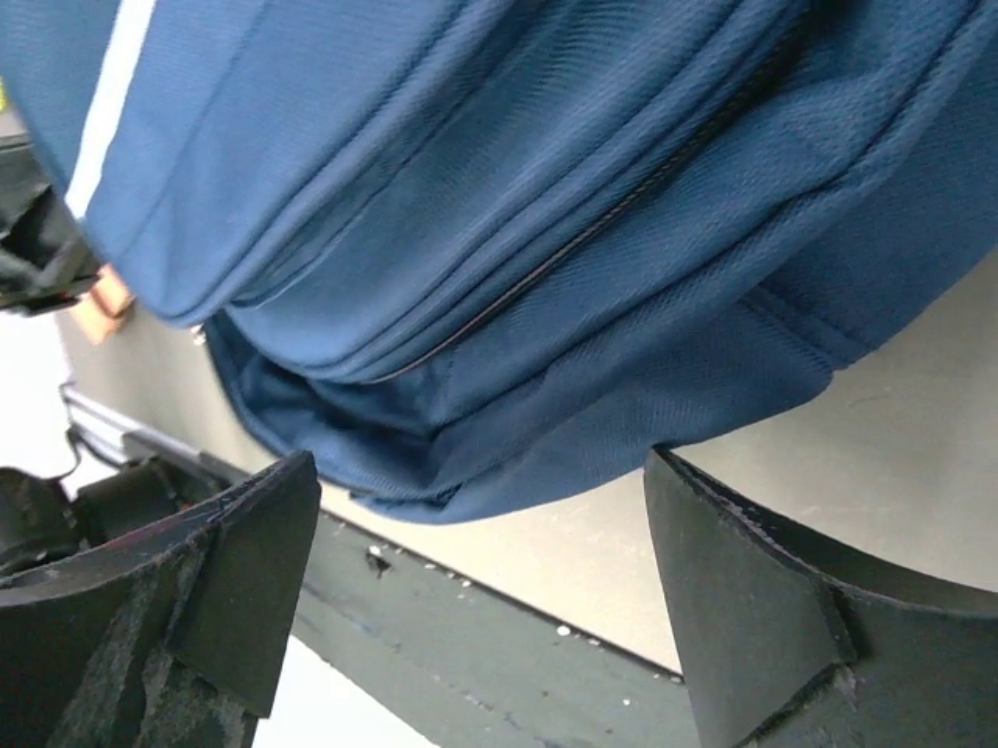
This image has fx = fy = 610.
[request] Determine the left-right offset of the bag at pixel (496, 248) from the fingertips. I need it in mm. Roughly is fine. Just the number. Count right as positive.
[reply] +3
